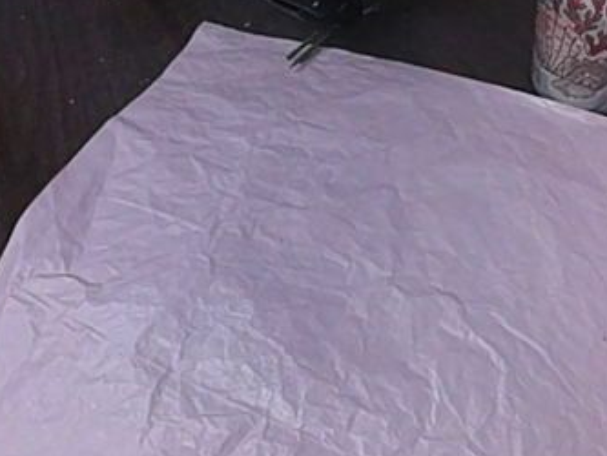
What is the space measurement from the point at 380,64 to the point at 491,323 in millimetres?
214

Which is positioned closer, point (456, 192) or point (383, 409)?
point (383, 409)

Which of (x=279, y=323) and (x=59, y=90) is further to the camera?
(x=59, y=90)

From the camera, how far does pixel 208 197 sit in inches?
15.04

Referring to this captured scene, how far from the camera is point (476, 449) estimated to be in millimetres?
281

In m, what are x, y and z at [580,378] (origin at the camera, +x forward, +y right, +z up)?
(0.292, 0.142, -0.080)

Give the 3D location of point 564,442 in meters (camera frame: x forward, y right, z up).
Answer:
(0.275, 0.126, -0.108)

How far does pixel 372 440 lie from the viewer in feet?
0.96

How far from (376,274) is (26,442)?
0.724ft

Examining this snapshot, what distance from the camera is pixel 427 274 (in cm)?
33.9

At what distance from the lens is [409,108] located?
40.8cm

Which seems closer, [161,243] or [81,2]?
[161,243]

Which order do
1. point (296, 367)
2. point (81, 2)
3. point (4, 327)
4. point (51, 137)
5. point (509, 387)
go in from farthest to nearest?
point (81, 2) → point (51, 137) → point (4, 327) → point (296, 367) → point (509, 387)

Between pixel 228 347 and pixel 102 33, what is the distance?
1.068 ft

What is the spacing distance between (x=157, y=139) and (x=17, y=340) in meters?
0.16

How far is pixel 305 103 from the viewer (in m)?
0.42

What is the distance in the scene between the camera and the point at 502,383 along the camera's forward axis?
29.8cm

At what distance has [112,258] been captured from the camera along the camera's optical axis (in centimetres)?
36.4

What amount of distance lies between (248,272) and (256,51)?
0.640ft

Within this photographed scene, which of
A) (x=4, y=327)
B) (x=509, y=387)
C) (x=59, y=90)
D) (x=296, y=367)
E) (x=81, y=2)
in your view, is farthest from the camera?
(x=81, y=2)

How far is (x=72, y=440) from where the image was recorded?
1.012ft

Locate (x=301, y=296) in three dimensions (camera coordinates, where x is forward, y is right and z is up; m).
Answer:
(0.340, -0.001, -0.037)
